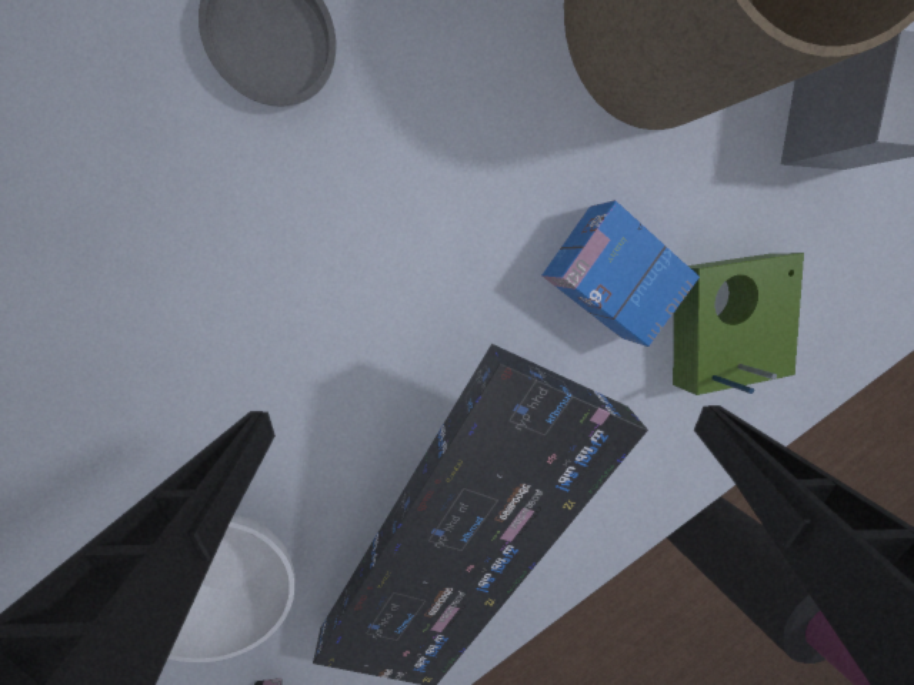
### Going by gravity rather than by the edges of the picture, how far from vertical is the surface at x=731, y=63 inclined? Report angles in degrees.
1 degree.

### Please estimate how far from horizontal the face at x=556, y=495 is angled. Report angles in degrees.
14 degrees.

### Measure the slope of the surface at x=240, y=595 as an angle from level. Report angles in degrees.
36 degrees.

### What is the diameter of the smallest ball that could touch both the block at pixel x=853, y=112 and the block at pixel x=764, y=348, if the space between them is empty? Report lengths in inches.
2.5 in.

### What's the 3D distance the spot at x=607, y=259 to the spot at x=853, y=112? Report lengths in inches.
6.9 in.

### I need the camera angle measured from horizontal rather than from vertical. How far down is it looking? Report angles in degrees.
74 degrees.

